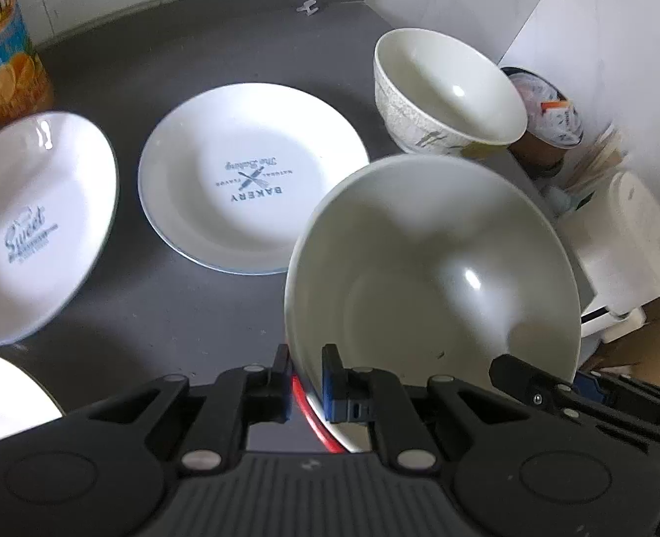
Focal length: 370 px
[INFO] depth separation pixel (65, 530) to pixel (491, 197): 5.5 inches.
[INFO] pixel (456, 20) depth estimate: 22.8 inches.
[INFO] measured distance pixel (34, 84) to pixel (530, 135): 29.6 inches.
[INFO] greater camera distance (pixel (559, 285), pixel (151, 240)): Pixel (151, 240).
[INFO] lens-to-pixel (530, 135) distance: 23.2 inches.
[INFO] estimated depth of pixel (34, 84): 8.9 inches.
